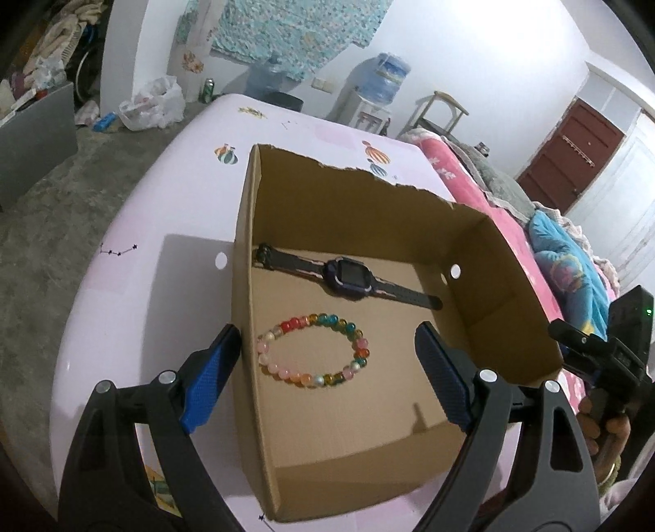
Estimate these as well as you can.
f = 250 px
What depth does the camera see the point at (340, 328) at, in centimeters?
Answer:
22.9cm.
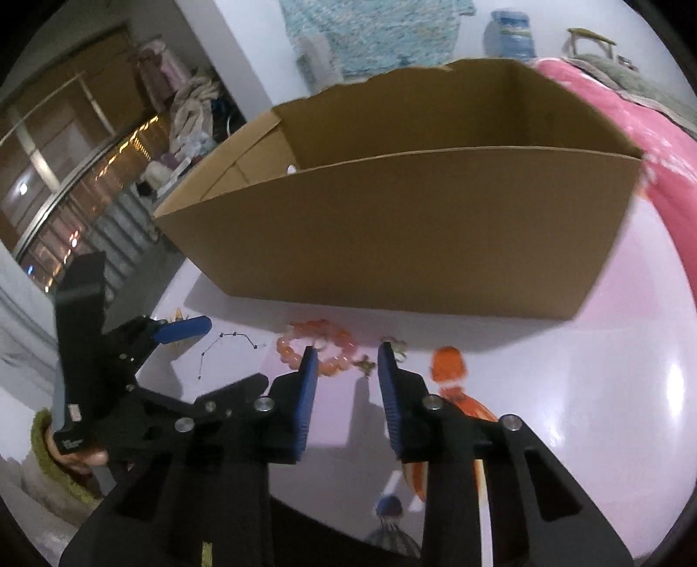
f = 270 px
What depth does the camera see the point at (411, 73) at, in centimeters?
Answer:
19.4cm.
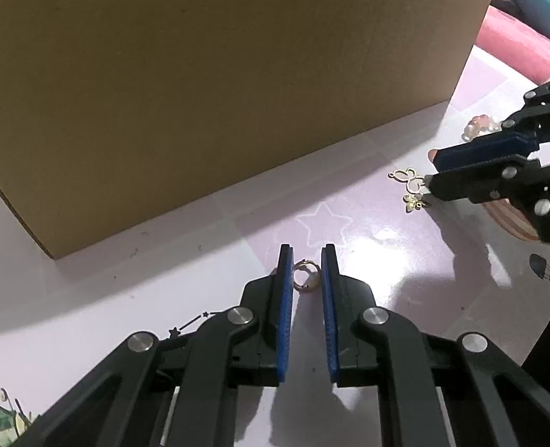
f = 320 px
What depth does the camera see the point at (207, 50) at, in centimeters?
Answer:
9.4cm.
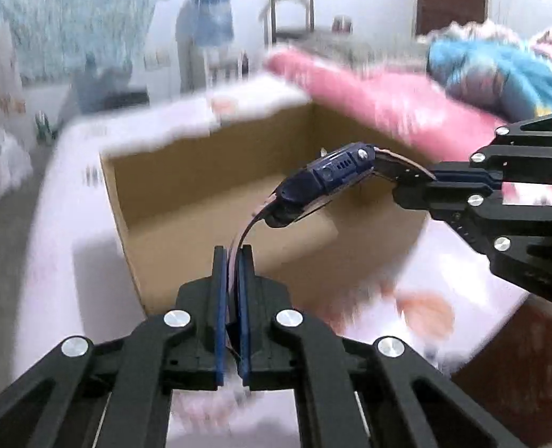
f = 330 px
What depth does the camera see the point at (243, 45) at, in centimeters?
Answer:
201.1cm.
